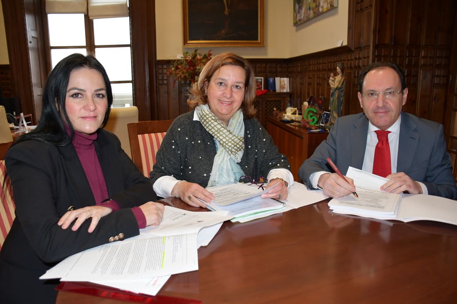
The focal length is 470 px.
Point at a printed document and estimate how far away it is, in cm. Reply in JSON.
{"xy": [133, 259], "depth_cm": 97.2}
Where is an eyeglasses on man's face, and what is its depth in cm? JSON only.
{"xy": [384, 93], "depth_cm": 149.7}
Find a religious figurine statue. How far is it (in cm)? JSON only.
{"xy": [336, 93], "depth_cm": 282.1}
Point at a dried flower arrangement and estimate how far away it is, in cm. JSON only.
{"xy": [189, 66], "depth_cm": 321.3}
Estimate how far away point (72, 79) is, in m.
1.191
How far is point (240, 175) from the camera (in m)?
1.567
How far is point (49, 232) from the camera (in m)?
1.013
